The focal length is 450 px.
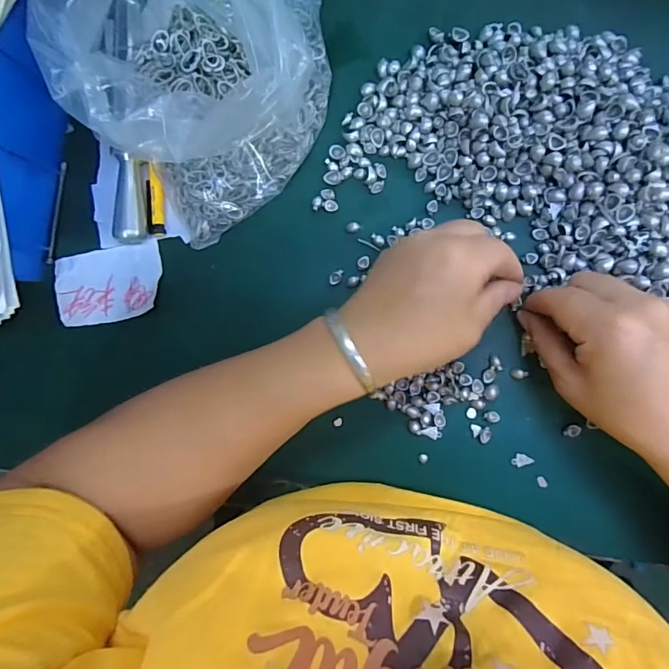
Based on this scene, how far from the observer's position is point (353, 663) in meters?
0.175

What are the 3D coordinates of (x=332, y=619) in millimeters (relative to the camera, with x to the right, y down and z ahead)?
(1, 108, 182)

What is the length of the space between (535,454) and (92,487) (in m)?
0.260

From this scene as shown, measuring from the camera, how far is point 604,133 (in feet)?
0.868

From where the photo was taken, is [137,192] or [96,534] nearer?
[96,534]

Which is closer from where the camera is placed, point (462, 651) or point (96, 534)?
point (462, 651)

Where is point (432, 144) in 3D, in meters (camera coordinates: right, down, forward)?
(0.068, -0.132, 0.295)

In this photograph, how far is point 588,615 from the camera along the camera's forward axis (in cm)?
19.6

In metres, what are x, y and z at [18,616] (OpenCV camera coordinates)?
(-0.108, 0.096, 0.173)

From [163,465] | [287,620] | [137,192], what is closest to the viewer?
[287,620]

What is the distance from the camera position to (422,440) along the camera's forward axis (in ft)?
1.001

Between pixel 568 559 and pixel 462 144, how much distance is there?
0.252 m

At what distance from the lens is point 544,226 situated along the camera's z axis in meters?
0.290

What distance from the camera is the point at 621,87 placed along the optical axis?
0.878 ft

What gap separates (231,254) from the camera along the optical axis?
323 mm

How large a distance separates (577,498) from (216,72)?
363mm

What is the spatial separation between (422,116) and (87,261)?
257 mm

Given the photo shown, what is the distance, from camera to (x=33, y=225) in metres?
0.318

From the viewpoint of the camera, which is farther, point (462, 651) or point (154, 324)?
point (154, 324)

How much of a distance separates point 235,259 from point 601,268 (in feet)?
0.816

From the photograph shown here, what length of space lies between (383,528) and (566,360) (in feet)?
0.445

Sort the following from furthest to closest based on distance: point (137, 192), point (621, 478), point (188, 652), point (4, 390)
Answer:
point (4, 390), point (137, 192), point (621, 478), point (188, 652)

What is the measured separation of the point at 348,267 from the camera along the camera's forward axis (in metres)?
0.308
